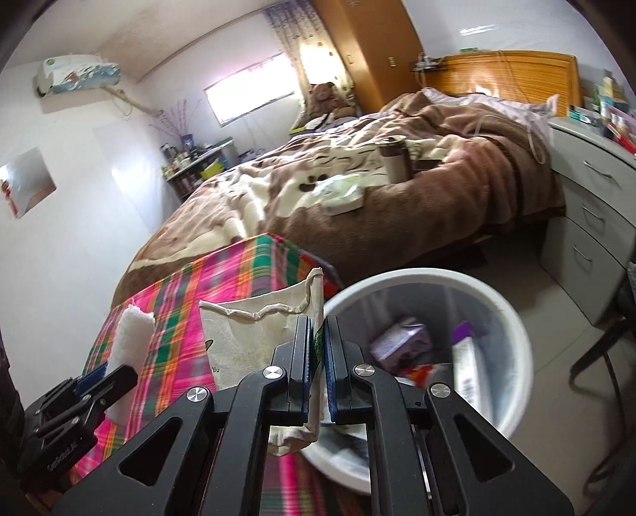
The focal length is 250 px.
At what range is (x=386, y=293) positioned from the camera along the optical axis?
11.35 inches

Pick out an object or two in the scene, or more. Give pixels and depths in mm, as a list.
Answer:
- bin (512, 317): 170 mm
- beige drawstring pouch (254, 337): 127 mm

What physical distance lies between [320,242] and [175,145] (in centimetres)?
262.4

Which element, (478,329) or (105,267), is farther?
(105,267)

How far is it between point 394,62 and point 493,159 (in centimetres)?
154.6

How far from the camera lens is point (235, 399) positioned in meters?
0.06

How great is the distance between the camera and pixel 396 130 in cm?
89.0

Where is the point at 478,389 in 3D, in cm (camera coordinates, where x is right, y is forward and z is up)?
(13.6, 14.6, -10.3)

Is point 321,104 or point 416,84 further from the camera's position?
point 321,104

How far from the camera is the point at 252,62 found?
186.0 centimetres

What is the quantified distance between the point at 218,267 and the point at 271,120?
240.3cm

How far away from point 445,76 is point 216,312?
6.129 feet

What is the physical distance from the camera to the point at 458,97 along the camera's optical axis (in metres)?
1.00

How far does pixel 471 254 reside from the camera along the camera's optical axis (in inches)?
33.39

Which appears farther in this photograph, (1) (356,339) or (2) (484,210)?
(2) (484,210)

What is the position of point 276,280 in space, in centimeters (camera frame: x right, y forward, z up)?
(-5.7, 38.5, -2.7)

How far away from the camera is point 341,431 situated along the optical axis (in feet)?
0.68

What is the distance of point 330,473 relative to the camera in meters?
0.14
